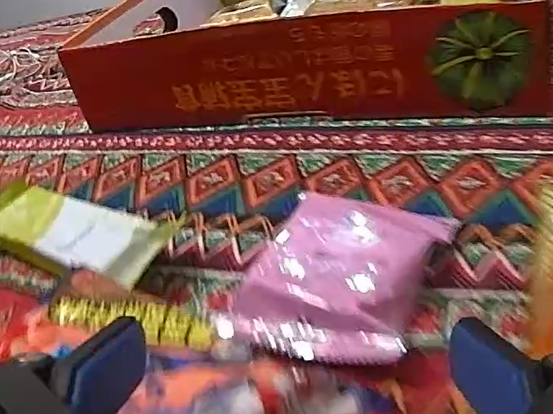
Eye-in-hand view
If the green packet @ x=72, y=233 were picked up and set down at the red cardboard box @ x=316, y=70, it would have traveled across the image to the right.
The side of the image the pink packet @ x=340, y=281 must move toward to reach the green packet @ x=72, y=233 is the left.
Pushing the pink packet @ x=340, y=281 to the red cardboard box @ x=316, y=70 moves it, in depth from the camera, farther
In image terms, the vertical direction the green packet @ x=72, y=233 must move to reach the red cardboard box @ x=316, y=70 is up.
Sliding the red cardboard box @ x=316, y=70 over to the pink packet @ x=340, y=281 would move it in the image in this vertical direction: down.
